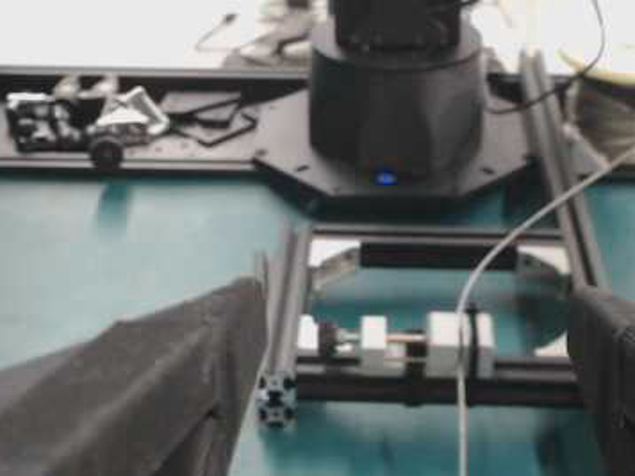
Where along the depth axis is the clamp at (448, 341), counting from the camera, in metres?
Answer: Approximately 0.56 metres.
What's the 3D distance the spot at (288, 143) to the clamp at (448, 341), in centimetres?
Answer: Approximately 30 centimetres.
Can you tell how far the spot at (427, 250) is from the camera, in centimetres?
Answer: Approximately 69 centimetres.
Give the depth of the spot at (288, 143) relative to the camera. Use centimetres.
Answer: Approximately 82 centimetres.
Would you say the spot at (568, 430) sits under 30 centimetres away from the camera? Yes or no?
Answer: No.
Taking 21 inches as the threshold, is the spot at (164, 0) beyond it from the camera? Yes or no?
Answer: Yes.
